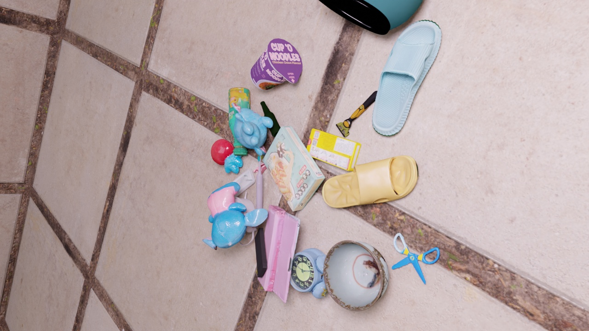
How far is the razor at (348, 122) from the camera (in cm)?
106.3
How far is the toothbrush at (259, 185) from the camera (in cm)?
125.3
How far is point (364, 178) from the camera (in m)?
0.970
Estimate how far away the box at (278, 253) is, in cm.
116.6
